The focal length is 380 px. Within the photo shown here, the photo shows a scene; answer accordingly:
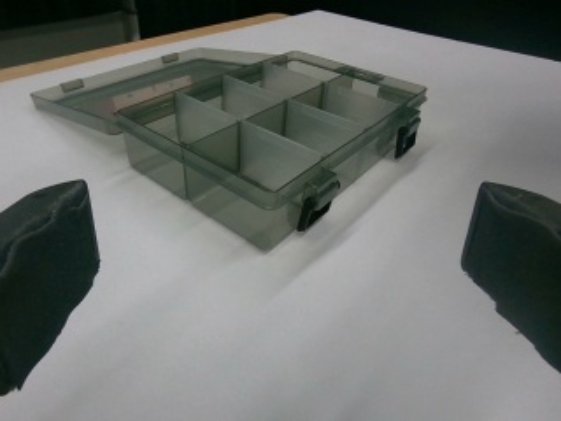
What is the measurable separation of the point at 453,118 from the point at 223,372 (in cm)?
32.2

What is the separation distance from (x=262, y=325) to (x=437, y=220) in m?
0.136

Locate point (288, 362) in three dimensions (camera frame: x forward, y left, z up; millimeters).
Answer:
(160, -3, -64)

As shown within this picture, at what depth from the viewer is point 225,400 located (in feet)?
0.477

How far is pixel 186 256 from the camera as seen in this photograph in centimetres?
20.2

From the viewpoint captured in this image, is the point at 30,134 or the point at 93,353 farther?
the point at 30,134

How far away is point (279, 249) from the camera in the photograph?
0.694 feet

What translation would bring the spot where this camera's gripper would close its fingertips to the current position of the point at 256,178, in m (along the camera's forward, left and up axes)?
(0.143, 0.013, 0.017)

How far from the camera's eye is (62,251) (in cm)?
7.2

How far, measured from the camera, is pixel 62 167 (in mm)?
255

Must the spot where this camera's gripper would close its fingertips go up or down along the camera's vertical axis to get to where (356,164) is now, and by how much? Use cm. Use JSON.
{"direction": "up", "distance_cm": 2.6}

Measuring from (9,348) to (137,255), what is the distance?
5.70 inches

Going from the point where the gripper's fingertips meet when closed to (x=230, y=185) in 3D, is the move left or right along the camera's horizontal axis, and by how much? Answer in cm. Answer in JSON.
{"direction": "left", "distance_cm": 2.3}

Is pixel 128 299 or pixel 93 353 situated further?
pixel 128 299

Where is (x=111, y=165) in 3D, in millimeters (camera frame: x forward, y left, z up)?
(261, 120, 32)

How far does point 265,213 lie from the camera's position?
7.68 inches

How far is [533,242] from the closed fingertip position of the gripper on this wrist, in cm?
6.1

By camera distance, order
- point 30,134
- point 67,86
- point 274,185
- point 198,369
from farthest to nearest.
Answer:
1. point 67,86
2. point 30,134
3. point 274,185
4. point 198,369

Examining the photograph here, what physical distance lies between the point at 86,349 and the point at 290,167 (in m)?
0.143

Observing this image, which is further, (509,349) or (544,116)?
(544,116)

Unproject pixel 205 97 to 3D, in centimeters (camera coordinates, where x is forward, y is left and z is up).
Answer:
(29.4, 5.9, 8.8)

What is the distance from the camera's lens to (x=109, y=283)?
0.183 m

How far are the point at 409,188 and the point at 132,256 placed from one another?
18.7cm

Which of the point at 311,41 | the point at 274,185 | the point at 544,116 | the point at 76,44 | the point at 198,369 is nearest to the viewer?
the point at 198,369

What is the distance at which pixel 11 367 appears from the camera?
5.9cm

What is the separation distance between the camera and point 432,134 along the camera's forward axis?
0.339 metres

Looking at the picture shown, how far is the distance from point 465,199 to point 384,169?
0.188ft
